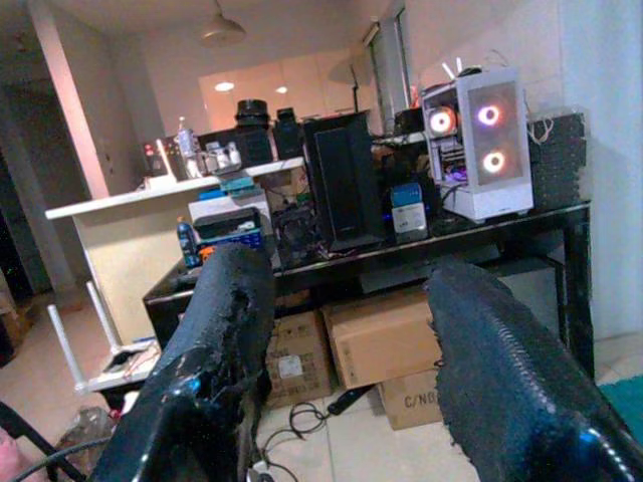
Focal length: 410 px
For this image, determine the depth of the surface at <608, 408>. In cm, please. 6 cm.
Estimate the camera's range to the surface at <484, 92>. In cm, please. Estimated at 116 cm.
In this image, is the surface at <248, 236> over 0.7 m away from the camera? yes
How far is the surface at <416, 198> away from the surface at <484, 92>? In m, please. My estimate is 0.37 m.
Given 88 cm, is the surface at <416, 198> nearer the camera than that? no
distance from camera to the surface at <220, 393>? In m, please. The camera is 0.06 m from the surface at <220, 393>.
